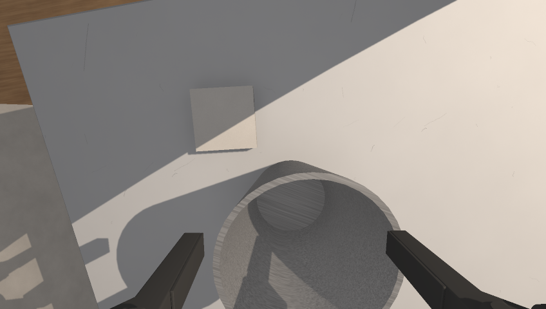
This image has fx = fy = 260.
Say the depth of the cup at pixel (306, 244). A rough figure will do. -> Depth: 8 in.
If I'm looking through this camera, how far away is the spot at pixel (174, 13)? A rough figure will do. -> The depth is 8 in.
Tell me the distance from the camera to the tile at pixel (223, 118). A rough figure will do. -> Estimated at 8 in.
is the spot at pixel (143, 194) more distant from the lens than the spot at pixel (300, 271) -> yes
